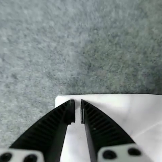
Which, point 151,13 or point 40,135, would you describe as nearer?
point 40,135

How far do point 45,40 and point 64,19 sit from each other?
0.81 inches

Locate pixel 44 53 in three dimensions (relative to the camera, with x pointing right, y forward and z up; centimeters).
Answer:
(-2.9, 12.2, 2.2)

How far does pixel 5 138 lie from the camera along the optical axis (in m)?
0.155

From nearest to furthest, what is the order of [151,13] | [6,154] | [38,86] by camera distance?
[6,154], [151,13], [38,86]

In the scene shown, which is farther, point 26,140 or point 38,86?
point 38,86

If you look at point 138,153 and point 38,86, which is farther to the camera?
point 38,86

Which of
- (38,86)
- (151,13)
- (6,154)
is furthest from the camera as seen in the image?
(38,86)

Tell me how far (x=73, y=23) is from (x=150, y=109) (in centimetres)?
9.6

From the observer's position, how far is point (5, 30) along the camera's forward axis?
0.383ft

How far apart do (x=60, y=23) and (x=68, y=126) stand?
0.090 metres

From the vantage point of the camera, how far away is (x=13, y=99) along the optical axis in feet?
0.453

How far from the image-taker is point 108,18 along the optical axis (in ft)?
0.368

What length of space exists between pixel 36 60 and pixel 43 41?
0.016 metres

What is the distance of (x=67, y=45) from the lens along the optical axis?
0.391ft

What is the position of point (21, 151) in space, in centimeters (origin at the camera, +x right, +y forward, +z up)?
(-2.9, 7.4, -3.4)

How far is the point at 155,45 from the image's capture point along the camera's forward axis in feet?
0.394

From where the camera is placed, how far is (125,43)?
0.119 metres

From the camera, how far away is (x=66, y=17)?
0.370 feet

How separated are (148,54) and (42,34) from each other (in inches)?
3.31

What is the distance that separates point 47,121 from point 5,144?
0.087 m

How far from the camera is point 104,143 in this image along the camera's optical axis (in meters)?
0.084

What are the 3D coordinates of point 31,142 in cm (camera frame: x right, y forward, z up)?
(-2.7, 8.4, -3.4)
